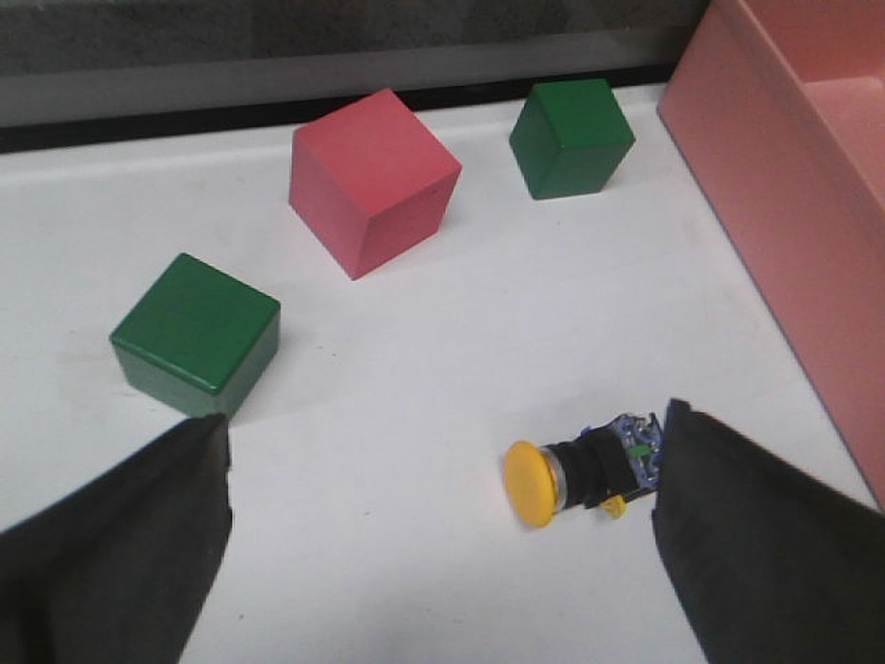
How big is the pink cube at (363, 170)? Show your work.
True size ≈ 8.4 cm
Edges: (320, 118), (421, 240)
Size in the image = √((421 - 320)² + (240 - 118)²) = 158 px
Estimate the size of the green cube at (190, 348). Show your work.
True size ≈ 6.3 cm
Edges: (163, 402), (228, 275)
Size in the image = √((228 - 163)² + (402 - 275)²) = 143 px
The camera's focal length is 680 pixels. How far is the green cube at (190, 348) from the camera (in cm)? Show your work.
Depth = focal length · true size / size in the image = 680 · 6.3 / 143 = 30.0 cm
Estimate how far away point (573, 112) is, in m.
0.39
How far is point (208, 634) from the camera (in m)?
0.27
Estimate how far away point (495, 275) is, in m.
0.38
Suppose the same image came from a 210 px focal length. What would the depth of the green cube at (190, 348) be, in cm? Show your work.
Depth = focal length · true size / size in the image = 210 · 6.3 / 143 = 9.3 cm
